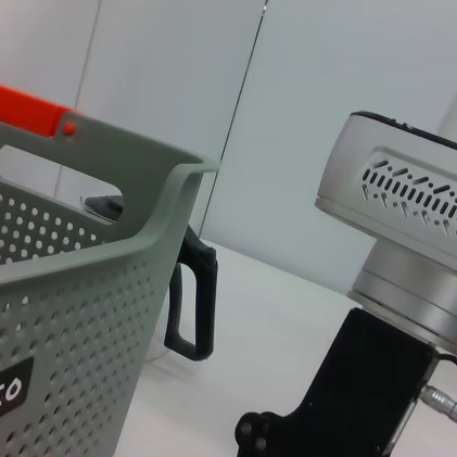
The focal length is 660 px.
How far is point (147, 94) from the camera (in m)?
0.753
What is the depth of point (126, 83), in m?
0.712
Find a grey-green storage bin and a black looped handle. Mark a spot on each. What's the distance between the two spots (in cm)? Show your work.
Grey-green storage bin: pixel (12, 305), depth ≈ 23.8 cm
Black looped handle: pixel (195, 255), depth ≈ 50.8 cm
Difference in the image plane ≈ 6.2 cm
Depth difference = 50.8 - 23.8 = 27.0 cm
Distance = √(difference in the image plane² + depth difference²) = √(6.2² + 27.0²) = 27.7 cm
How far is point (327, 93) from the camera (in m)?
0.902
